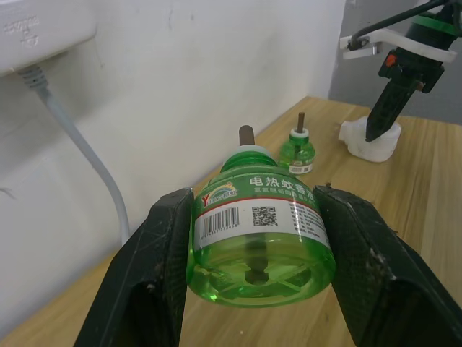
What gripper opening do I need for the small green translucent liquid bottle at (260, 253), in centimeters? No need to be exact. 4cm
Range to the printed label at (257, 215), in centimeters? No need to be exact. 7cm
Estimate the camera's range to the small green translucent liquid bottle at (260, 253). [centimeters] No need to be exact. 7cm
